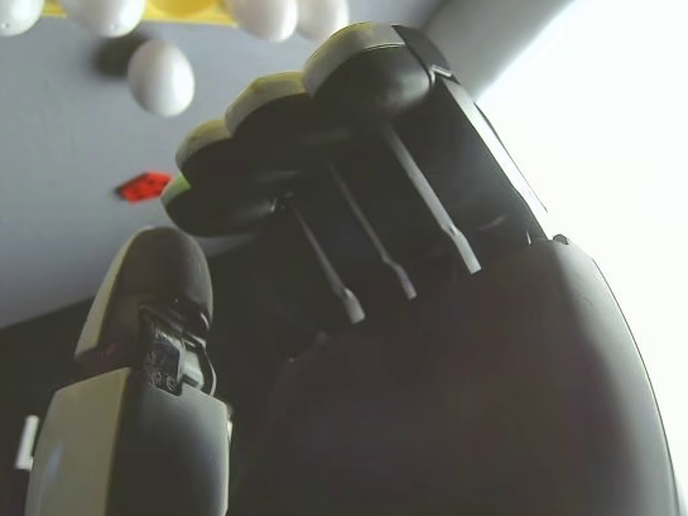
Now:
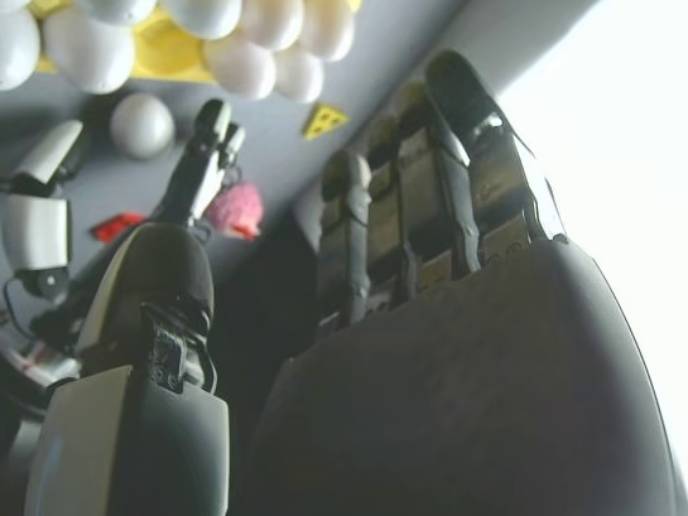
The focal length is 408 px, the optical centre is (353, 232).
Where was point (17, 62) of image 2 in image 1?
[22, 2]
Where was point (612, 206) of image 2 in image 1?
[663, 151]
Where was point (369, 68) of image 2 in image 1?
[396, 6]
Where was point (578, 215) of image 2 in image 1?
[624, 162]
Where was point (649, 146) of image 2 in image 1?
out of view
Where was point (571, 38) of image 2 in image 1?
out of view
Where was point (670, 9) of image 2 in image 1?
out of view
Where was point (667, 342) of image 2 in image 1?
out of view
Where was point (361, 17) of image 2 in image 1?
out of view
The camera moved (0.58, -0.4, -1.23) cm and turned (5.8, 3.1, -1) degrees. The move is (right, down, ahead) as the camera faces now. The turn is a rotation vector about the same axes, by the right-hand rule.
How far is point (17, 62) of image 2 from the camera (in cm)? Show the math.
Same point in image 1: (22, 2)
Lens distortion: small
Without the rotation = (22, 2) rotated by (-5.8, -3.1, 1) degrees = (6, 39)
Shift in y = 39 - 62 = -23 px
Pixels from centre = 39 - 232 = -193 px
Depth = (focal length * move down - pixels from centre * move ahead) / shift = (408 * (-0.4) - (-193) * (-1.23)) / (-23) = (-163.2 - 237.39) / (-23) = -400.59 / (-23) = 17.4 cm
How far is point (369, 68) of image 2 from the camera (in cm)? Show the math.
Same point in image 1: (396, 6)
Lens distortion: small
Without the rotation = (396, 6) rotated by (-5.8, -3.1, 1) degrees = (376, 59)
Shift in y = 59 - 68 = -9 px, too small to triangulate
Depth by eye ≈ 39.6 cm
